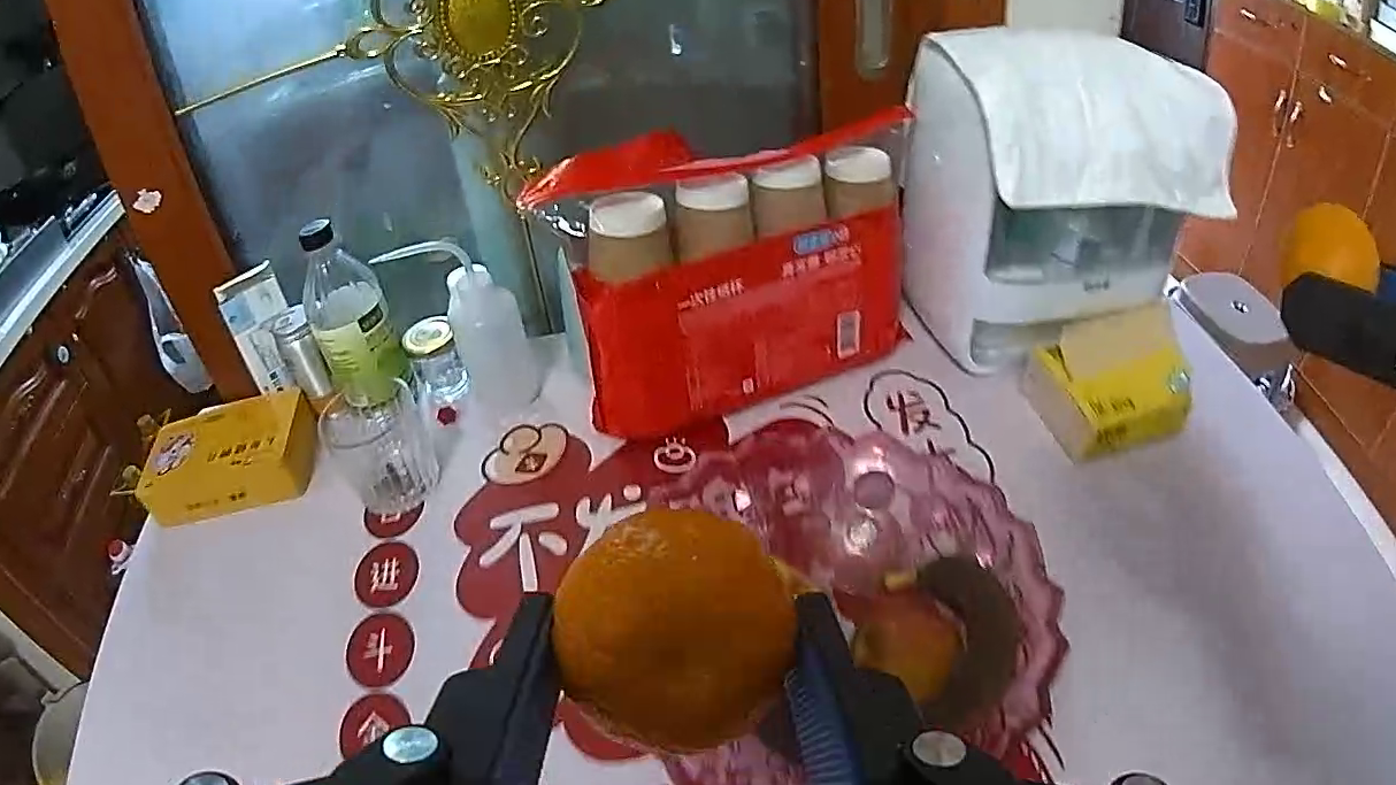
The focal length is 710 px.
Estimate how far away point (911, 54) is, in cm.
57.1
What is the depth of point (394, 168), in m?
0.598
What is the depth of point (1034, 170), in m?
0.427
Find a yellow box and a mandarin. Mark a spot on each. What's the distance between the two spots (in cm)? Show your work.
Yellow box: at (248, 452), depth ≈ 55.8 cm
Mandarin: at (676, 613), depth ≈ 10.1 cm
Difference across the image ≈ 37.4 cm
Depth difference = 55.8 - 10.1 = 45.7 cm
Distance = sqrt(difference across the image^2 + depth difference^2) = sqrt(37.4^2 + 45.7^2) = 59.1 cm
